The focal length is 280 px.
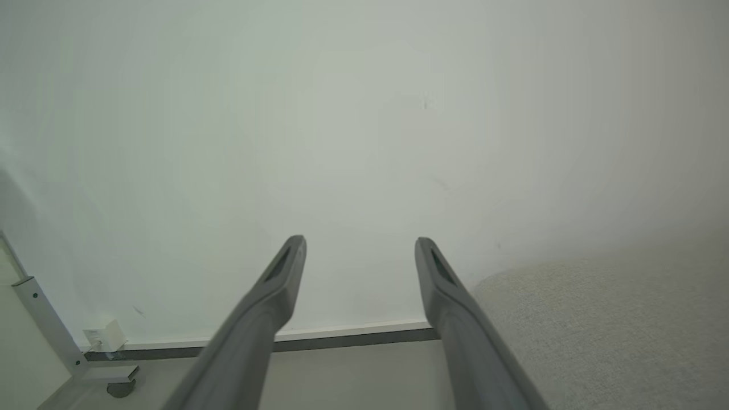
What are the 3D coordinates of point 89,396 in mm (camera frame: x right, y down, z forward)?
(-784, 487, 751)

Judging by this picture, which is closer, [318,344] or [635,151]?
[635,151]

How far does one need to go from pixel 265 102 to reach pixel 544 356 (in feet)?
2.068

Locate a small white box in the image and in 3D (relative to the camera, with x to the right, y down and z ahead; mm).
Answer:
(105, 336), at (-760, 322, 792)

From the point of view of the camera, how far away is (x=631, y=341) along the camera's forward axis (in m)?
0.250

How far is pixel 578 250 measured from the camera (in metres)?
0.635

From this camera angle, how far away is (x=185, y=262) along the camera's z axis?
73.0cm

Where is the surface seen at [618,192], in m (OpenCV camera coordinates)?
(0.554, -0.075, 0.582)

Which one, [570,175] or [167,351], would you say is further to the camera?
[167,351]

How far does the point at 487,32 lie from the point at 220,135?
576 millimetres

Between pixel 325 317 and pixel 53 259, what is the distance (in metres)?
0.810

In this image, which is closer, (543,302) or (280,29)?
(543,302)

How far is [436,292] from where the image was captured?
8.6 centimetres

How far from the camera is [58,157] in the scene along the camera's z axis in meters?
0.654

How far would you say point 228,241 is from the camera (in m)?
0.698

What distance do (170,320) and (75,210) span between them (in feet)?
1.263

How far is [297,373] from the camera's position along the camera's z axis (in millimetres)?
732

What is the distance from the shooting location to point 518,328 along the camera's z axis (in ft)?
1.059

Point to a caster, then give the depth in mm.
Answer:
(121,389), 728 mm
